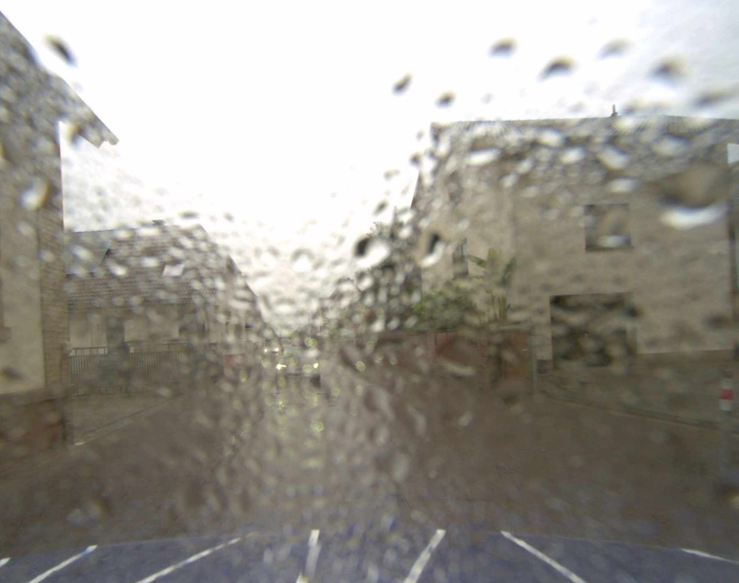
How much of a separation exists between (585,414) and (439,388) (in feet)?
14.4

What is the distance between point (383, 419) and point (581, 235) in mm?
8039

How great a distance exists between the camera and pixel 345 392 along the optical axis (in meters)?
11.9

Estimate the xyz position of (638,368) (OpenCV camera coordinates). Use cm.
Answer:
(749, 229, 1158)

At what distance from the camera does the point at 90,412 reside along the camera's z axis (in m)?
8.76

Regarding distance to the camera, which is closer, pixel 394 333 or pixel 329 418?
pixel 329 418

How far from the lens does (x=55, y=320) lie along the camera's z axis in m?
4.92

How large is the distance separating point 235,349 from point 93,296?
24.0ft

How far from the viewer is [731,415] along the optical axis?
147 inches

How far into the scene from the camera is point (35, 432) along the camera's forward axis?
13.9ft

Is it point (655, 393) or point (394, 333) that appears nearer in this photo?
point (655, 393)

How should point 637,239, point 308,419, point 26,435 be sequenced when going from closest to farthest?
1. point 26,435
2. point 308,419
3. point 637,239

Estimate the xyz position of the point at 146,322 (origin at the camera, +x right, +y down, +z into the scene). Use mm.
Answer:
(-10443, 1396, 16051)

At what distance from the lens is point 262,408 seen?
8936 millimetres

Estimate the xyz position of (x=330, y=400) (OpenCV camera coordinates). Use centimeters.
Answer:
(-119, 319, 1053)

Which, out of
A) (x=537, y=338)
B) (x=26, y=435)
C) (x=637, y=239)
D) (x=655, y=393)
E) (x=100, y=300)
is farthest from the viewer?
(x=100, y=300)

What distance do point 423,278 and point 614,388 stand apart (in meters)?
10.7

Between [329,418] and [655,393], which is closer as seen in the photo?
[329,418]

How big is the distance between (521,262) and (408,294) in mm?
8736

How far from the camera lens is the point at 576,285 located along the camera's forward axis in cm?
1153

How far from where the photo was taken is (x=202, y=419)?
7.63 meters

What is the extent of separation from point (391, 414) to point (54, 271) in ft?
22.0

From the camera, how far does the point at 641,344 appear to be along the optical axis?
38.3 feet
